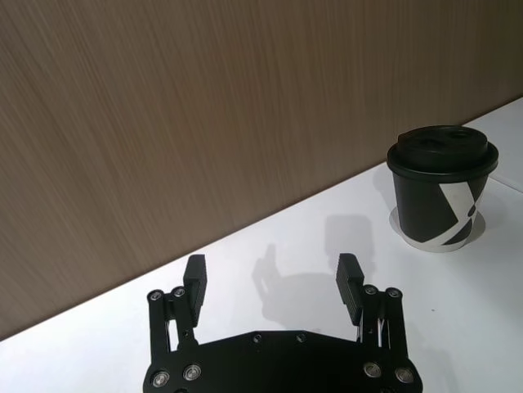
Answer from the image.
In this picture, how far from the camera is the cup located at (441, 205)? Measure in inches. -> Around 11.1 in.
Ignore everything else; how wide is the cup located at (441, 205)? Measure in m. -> Around 0.083 m.
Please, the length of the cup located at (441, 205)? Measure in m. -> Around 0.123 m.
